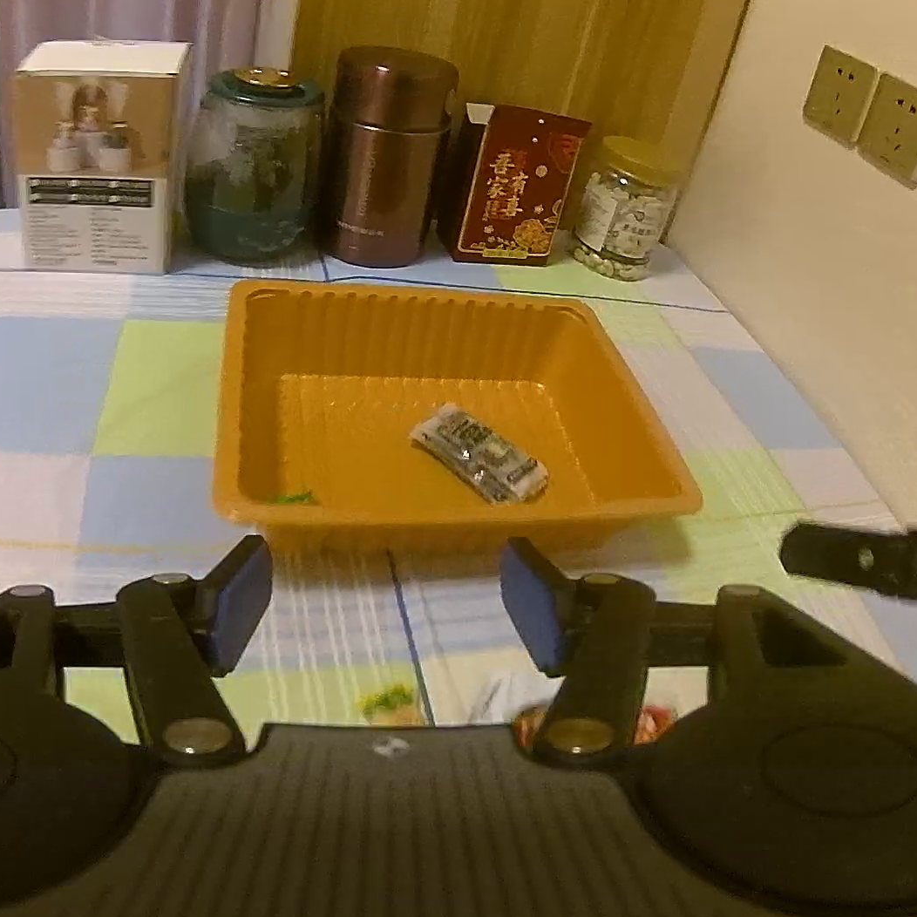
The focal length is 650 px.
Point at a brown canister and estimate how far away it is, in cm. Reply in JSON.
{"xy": [394, 97], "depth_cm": 51.5}
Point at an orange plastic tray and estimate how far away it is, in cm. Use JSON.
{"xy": [330, 372], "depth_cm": 47.7}
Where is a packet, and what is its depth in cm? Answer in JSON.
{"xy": [476, 451], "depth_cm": 41.0}
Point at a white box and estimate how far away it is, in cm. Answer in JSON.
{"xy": [93, 105], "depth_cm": 42.8}
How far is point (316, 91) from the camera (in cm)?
52.3
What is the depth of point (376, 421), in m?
0.45
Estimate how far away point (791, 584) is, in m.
0.39
